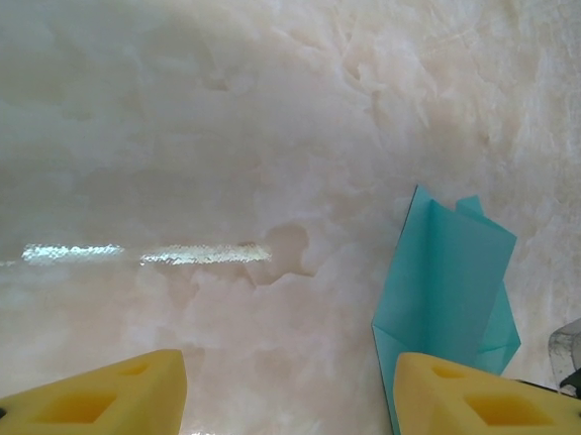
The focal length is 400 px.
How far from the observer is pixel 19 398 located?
0.219 ft

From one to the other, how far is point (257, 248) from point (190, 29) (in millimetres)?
93

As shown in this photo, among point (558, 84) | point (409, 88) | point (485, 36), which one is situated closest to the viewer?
point (409, 88)

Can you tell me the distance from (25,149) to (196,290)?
0.075m

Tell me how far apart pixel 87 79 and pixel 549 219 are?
42.0cm

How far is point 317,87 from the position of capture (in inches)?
7.85

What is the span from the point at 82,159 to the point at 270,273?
0.289ft

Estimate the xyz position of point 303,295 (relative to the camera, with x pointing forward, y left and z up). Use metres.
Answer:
(0.190, -0.006, -0.037)

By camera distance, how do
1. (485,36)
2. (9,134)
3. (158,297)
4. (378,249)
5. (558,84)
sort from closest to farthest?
(9,134) → (158,297) → (378,249) → (485,36) → (558,84)

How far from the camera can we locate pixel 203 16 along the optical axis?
0.526ft

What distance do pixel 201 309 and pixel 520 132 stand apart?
1.086 feet

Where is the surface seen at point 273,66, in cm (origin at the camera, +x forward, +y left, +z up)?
(18.2, 0.8, 6.9)

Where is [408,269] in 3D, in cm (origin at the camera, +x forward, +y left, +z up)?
(24.3, -7.2, -3.2)

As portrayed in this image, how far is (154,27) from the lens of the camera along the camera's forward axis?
0.484 feet

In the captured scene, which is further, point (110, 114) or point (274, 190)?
point (274, 190)

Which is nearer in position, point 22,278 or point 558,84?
point 22,278

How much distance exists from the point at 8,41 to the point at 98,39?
2.6cm

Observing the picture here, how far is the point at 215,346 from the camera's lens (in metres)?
0.160

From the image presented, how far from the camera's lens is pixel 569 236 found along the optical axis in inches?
17.00

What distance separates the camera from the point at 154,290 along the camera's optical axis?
0.476 feet

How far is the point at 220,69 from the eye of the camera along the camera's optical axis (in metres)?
0.165

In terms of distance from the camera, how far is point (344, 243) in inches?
8.22

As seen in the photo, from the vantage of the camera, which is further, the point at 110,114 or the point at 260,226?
the point at 260,226
